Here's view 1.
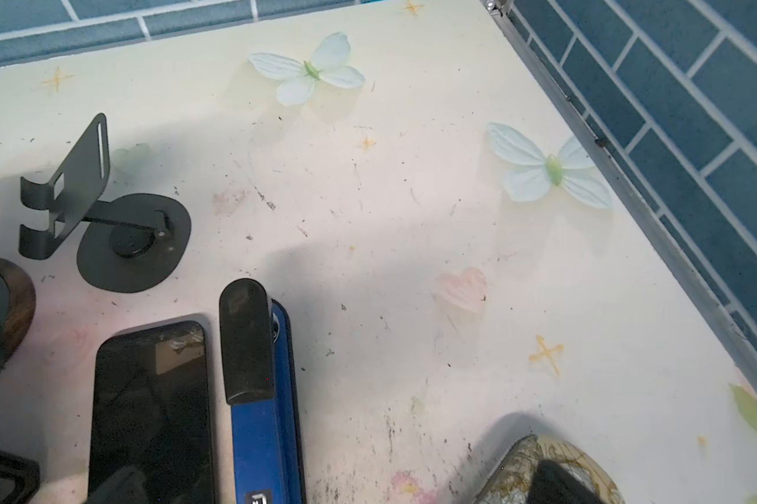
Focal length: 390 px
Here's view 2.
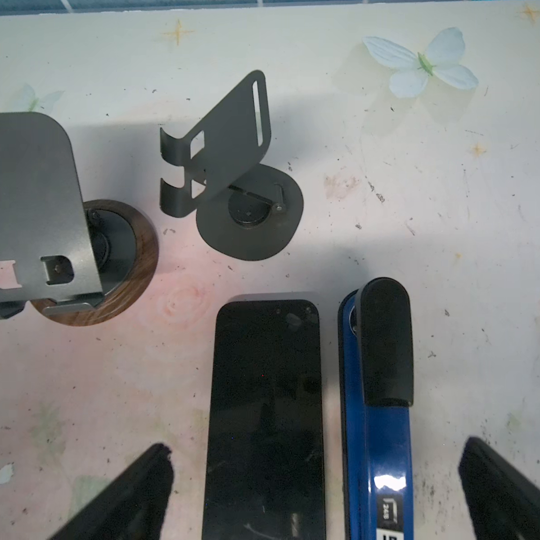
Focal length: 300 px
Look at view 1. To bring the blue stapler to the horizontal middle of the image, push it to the right.
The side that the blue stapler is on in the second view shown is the right.
